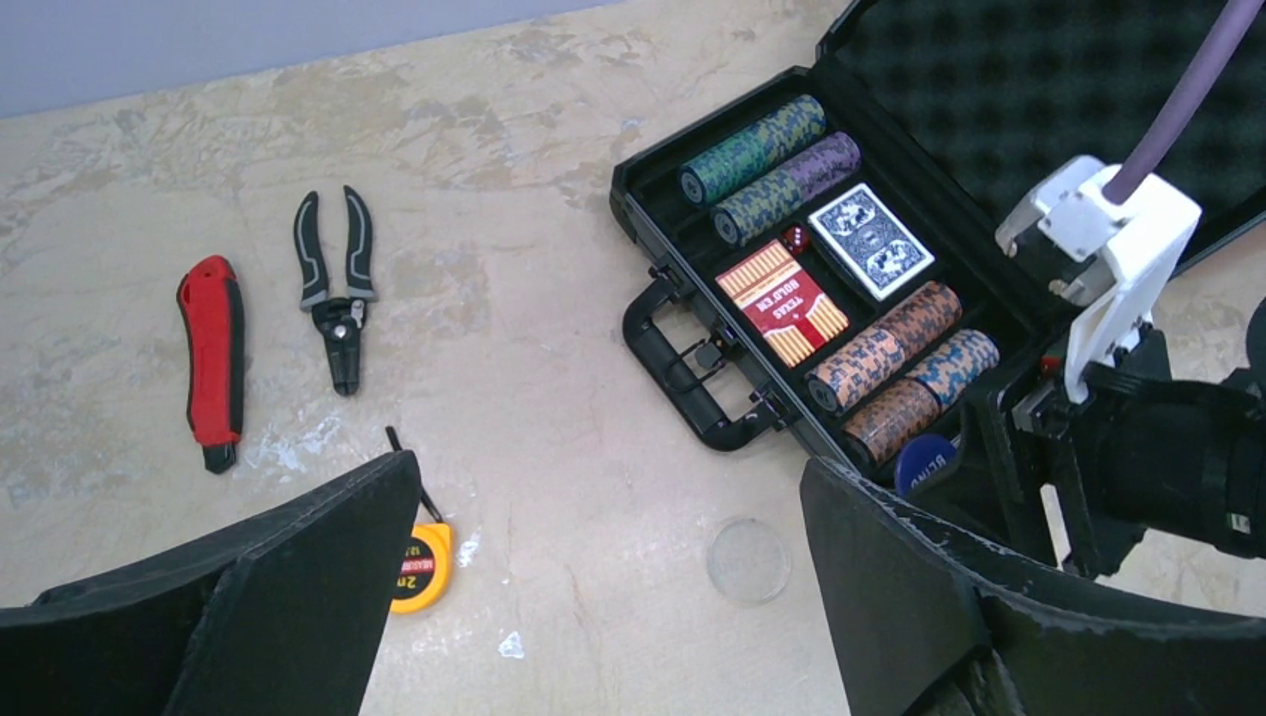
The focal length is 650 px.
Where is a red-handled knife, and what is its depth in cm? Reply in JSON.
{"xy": [208, 297], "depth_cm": 46.7}
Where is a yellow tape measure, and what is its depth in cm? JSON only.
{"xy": [429, 552], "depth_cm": 42.5}
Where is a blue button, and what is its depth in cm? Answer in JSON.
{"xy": [920, 451], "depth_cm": 35.4}
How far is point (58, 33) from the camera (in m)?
0.484
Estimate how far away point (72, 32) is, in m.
0.486
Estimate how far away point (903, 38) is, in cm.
52.3
